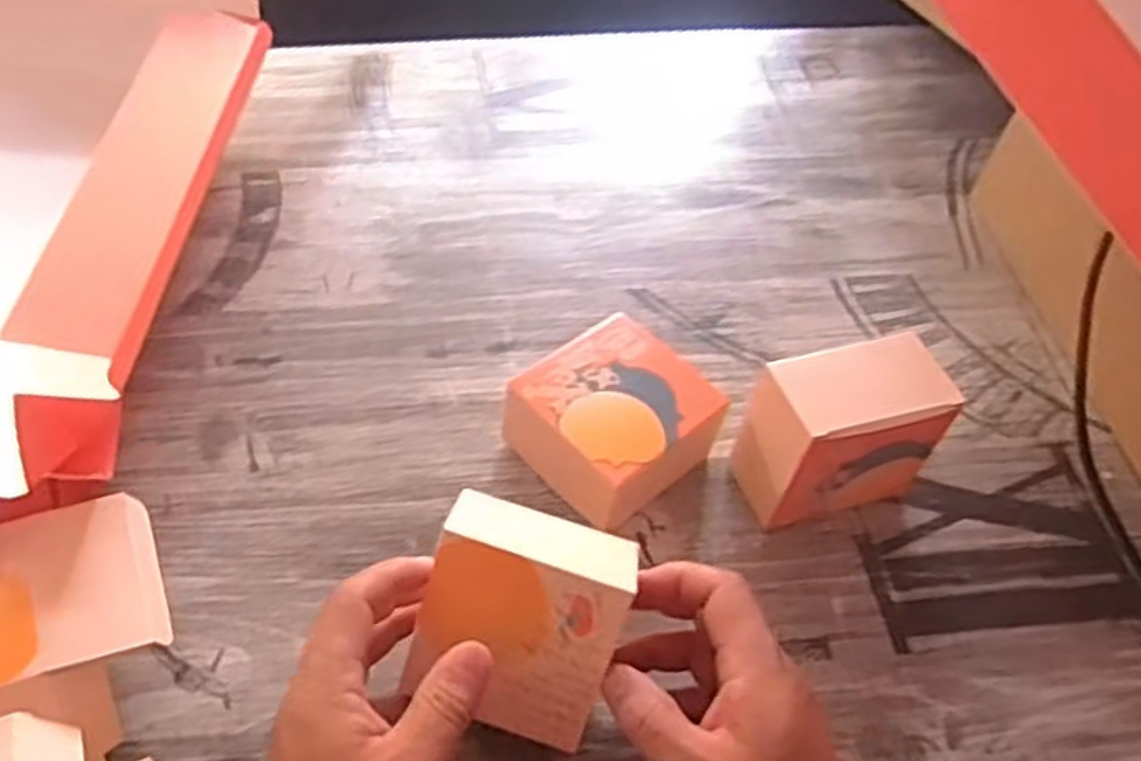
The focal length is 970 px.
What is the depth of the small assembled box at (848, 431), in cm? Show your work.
Endpoints: (731, 457), (963, 396)
True size ~ 12.8 cm
Size in the image = sqrt((963 - 731)**2 + (457 - 396)**2) = 240 px
Depth = focal length * true size / size in the image = 970 * 12.8 / 240 = 51.7 cm
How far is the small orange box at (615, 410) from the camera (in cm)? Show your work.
Endpoints: (545, 356), (674, 485)
True size ~ 10.2 cm
Size in the image = sqrt((674 - 545)**2 + (485 - 356)**2) = 182 px
Depth = focal length * true size / size in the image = 970 * 10.2 / 182 = 54.4 cm
